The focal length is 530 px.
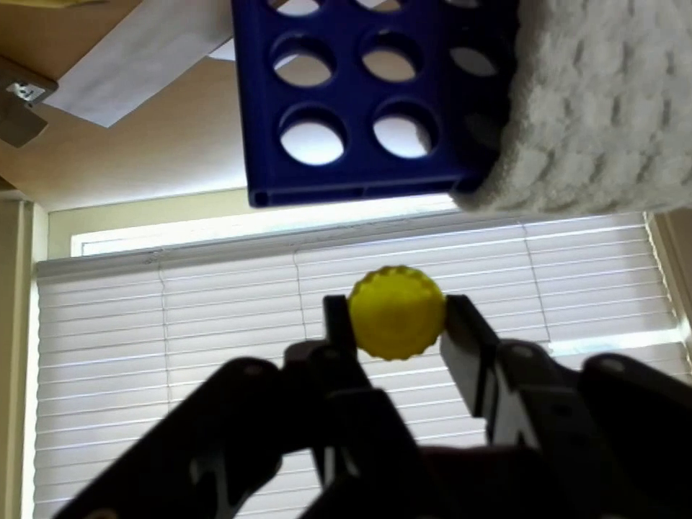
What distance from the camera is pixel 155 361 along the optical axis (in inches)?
28.10

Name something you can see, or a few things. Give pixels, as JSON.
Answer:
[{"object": "yellow ring", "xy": [396, 311]}]

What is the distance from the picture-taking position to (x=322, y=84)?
201mm

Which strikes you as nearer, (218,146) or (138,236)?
(218,146)

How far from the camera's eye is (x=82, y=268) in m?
0.737

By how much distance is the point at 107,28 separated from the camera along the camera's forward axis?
16.45 inches

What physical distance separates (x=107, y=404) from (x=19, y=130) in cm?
40.3

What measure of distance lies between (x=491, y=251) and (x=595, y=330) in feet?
0.578

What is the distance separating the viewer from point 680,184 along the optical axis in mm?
204

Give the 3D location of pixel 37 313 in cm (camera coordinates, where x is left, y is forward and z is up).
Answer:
(44.1, 72.2, -7.7)

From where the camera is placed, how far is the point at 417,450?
8.8cm

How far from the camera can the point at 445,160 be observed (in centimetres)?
19.8

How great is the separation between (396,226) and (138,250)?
1.248 feet

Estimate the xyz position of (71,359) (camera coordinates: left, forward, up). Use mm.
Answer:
(382, 706, -139)

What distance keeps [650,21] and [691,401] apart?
0.148 metres

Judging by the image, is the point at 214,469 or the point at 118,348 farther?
the point at 118,348

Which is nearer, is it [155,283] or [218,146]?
[218,146]

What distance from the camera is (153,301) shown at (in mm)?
738
